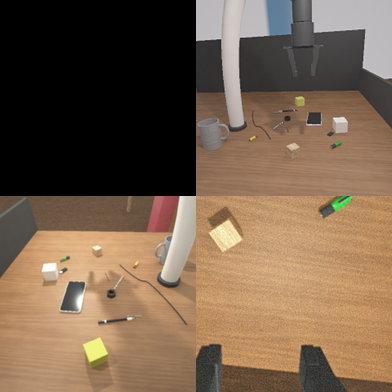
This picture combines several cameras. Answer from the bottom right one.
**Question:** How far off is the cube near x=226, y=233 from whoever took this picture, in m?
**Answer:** ~0.362 metres

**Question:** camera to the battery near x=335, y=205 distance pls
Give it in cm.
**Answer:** ~38.6 centimetres

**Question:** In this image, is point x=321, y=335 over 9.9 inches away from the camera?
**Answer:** yes

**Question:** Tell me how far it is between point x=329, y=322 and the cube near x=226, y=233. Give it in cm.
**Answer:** ~24.8 centimetres

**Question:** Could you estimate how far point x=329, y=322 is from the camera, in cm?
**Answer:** ~49.3 centimetres

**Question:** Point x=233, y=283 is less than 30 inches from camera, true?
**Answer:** yes

